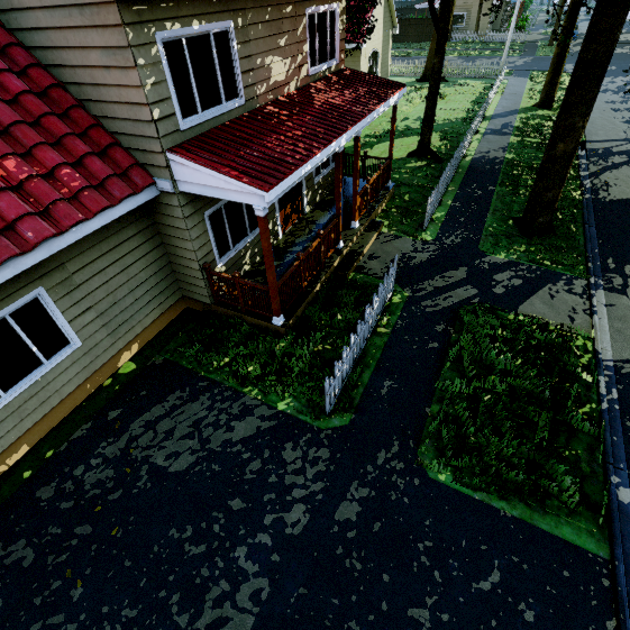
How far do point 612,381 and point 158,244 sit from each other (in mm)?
9657

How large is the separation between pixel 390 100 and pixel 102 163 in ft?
25.0

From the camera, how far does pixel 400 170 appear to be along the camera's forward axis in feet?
48.4

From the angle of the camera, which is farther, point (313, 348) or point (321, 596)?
point (313, 348)

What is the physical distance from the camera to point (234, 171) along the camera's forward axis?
19.5ft

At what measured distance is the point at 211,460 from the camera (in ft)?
20.0

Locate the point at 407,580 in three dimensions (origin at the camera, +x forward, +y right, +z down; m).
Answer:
(4.92, 1.22, 3.53)

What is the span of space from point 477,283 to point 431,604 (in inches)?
276

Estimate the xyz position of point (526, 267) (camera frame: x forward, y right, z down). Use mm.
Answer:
(9802, 5699, -1293)

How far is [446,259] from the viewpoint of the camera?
33.3 ft

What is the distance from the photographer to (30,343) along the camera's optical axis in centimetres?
590

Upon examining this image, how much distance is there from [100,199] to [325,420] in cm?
539

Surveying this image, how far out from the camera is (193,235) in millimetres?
7286

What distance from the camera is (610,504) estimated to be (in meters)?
5.57

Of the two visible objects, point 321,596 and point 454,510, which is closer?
point 321,596

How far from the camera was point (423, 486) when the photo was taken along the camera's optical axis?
577 cm

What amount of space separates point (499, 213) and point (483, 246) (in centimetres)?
225

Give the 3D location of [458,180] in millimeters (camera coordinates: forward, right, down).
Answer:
(13995, 5592, -5284)

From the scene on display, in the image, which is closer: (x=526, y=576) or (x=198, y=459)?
(x=526, y=576)

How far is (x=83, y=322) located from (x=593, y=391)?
32.0ft

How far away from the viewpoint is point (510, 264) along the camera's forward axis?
9.93 m

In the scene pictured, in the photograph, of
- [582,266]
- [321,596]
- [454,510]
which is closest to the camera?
[321,596]

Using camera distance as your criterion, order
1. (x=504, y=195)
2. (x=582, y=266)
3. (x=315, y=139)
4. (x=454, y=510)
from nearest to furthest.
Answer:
(x=454, y=510) → (x=315, y=139) → (x=582, y=266) → (x=504, y=195)
